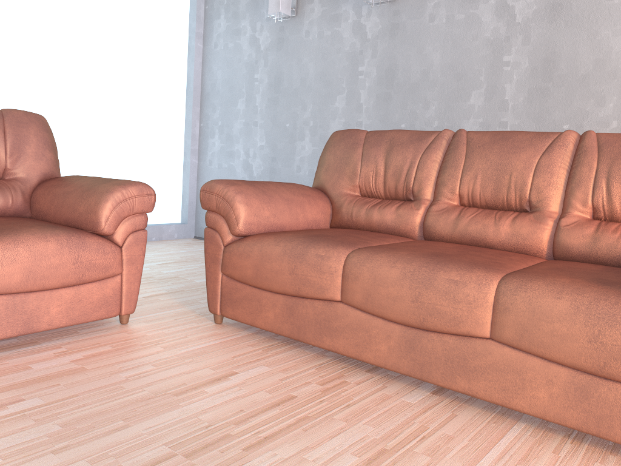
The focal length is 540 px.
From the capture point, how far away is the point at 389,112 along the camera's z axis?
12.4 feet

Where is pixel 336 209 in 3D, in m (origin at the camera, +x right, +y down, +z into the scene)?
(0.13, -0.12, 2.74)

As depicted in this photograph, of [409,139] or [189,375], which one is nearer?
[189,375]

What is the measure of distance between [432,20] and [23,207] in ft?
8.87

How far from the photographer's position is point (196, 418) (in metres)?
1.53

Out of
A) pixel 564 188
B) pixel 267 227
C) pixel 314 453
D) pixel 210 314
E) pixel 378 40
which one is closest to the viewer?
pixel 314 453

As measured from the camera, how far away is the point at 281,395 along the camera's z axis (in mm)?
1731

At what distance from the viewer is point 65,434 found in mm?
1398

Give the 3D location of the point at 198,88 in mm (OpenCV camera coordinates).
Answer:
(-1032, -1334, 4959)

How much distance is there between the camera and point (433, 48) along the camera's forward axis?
355cm

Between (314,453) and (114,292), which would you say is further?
(114,292)

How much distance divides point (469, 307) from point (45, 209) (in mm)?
1875

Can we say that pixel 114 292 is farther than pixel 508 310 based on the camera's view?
Yes

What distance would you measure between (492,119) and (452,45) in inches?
22.4

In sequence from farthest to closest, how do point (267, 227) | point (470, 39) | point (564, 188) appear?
point (470, 39), point (267, 227), point (564, 188)

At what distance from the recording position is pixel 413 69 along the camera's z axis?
3653mm

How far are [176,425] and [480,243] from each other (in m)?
1.40

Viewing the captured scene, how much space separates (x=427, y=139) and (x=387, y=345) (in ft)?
3.81

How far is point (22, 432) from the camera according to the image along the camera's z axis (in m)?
1.39

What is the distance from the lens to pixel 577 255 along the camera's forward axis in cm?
202

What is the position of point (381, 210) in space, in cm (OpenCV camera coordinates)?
(34, -10, 254)

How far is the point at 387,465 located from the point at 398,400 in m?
0.41

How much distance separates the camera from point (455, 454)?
4.71 ft
